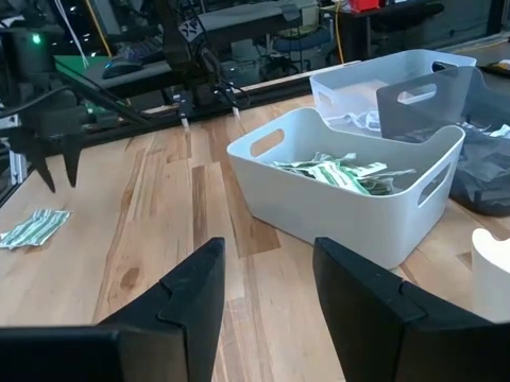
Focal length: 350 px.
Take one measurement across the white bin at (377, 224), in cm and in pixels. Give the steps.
True size ≈ 20.0 cm
Edges: (236, 174), (446, 200)
Size in the image = √((446 − 236)² + (200 − 174)²) = 212 px
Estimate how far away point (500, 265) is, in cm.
17.3
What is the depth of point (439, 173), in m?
0.28
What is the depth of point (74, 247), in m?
0.42
